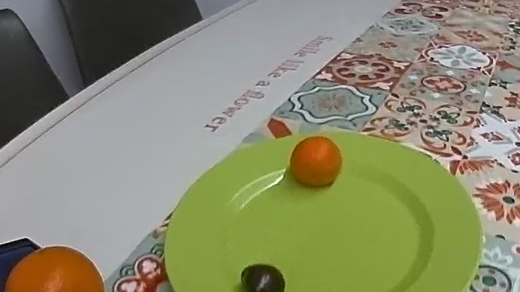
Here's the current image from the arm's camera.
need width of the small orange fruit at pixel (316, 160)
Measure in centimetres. My estimate is 4.0 centimetres.
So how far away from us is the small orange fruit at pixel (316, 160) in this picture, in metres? The camera is 0.355 metres from the small orange fruit at pixel (316, 160).
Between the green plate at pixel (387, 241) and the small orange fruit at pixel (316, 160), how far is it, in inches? My estimate is 3.3 inches.
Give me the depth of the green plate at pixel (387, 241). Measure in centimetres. 32.7 centimetres.
